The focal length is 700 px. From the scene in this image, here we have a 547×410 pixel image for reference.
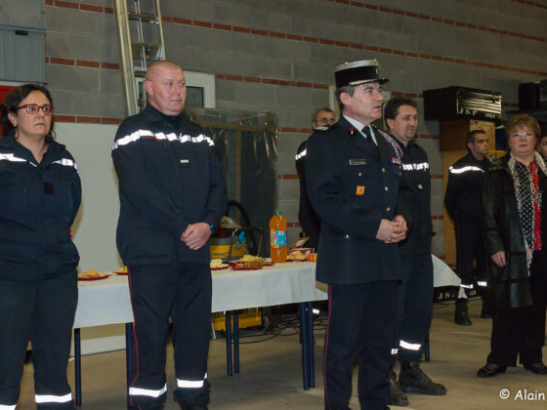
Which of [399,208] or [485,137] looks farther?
[485,137]

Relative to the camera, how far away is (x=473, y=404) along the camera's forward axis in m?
3.69

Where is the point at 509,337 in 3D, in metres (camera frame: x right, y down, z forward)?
(1.44, 0.81, 4.27)

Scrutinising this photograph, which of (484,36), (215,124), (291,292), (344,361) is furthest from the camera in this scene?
(484,36)

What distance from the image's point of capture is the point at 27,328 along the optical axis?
9.34 feet

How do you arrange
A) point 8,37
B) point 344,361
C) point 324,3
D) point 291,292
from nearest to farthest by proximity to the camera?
point 344,361, point 291,292, point 8,37, point 324,3

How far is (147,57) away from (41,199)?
11.6ft

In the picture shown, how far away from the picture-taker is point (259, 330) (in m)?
6.29

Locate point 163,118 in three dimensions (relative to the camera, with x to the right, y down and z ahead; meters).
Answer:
(-0.51, -0.41, 3.29)

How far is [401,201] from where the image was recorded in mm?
3183

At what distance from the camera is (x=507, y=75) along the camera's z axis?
9.41 m

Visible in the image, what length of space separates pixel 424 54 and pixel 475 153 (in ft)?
8.11

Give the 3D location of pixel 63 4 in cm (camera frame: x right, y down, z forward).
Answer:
(-176, -167, 586)

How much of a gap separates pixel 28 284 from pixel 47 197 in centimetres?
37

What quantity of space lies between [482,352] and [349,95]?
279cm

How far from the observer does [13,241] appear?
112 inches

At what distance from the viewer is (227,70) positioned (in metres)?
6.82

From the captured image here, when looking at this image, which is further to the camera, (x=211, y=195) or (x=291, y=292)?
(x=291, y=292)

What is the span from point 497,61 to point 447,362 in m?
5.72

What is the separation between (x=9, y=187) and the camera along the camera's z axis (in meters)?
2.88

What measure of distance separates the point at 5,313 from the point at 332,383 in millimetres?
1353

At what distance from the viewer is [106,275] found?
3.79 m
